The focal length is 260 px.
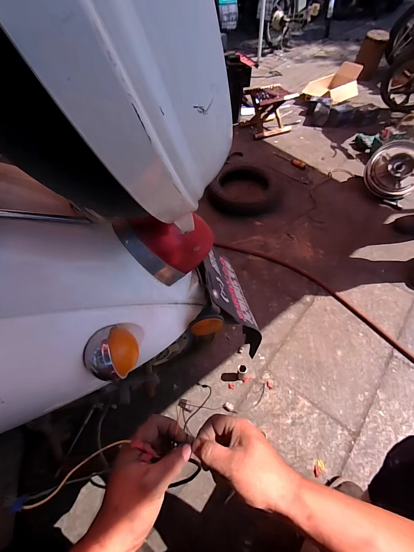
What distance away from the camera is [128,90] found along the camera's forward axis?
10.2cm

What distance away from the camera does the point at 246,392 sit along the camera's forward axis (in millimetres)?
821

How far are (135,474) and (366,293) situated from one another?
3.395 feet

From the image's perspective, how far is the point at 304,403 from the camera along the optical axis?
0.799m

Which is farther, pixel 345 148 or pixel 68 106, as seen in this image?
pixel 345 148

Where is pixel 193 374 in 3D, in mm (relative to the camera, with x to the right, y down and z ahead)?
(-44, 320, 850)

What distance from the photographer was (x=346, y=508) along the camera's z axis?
0.282 m

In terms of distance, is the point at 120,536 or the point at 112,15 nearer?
the point at 112,15

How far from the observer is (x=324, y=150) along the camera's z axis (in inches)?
64.72

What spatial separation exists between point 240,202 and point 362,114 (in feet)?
4.500

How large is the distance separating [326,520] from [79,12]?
1.413 ft

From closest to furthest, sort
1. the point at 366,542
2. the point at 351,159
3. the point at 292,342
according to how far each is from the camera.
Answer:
1. the point at 366,542
2. the point at 292,342
3. the point at 351,159

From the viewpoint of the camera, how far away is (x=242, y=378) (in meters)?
0.815

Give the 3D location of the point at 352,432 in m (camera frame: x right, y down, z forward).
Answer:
(0.417, 0.449, 0.750)

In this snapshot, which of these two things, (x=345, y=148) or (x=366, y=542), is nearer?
(x=366, y=542)

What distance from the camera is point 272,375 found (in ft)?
2.783

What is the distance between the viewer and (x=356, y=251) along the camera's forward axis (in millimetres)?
1167

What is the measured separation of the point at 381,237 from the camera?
121.6 centimetres

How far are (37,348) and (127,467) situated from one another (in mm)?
192

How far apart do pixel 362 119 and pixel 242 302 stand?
209.7cm

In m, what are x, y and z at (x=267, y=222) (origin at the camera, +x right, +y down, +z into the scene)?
(0.292, -0.259, 1.263)

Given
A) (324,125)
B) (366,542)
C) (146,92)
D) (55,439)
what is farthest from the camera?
(324,125)

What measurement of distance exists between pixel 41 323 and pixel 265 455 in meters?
0.335
